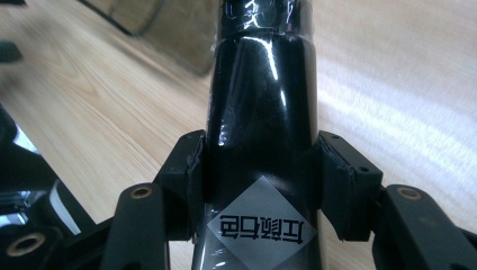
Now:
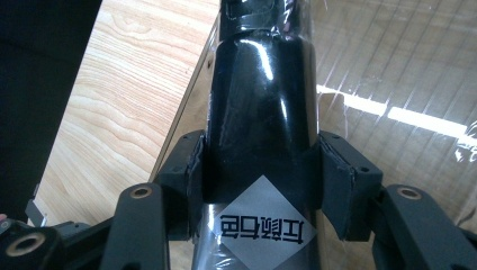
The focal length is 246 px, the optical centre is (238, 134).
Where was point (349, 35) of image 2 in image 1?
out of view
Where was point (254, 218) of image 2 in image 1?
moved
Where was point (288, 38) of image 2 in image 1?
moved
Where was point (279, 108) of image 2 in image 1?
moved
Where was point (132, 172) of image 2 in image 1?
out of view
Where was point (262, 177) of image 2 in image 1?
moved
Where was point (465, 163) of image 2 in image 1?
out of view
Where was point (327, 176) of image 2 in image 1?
on the gripper
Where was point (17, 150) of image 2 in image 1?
out of view
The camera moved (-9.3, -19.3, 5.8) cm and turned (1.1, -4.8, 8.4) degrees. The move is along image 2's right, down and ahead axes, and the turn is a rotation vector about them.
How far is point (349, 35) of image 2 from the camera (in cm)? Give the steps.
Same point in image 1: out of view, so can't triangulate
Depth by eye ≈ 16.9 cm
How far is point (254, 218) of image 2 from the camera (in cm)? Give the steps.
Same point in image 1: it moved, so can't triangulate
Depth by eye ≈ 8.1 cm
